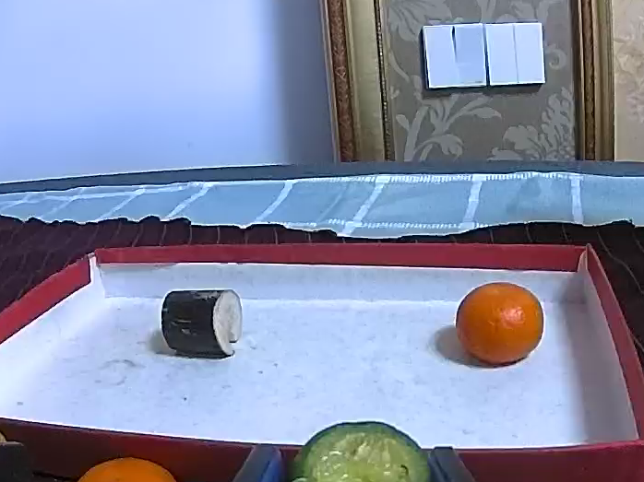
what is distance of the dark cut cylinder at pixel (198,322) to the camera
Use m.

0.347 m

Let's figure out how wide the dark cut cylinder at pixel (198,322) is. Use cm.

4.2 cm

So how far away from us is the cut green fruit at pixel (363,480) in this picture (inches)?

5.0 in

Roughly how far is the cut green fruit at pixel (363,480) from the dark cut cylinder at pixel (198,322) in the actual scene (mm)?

235 mm

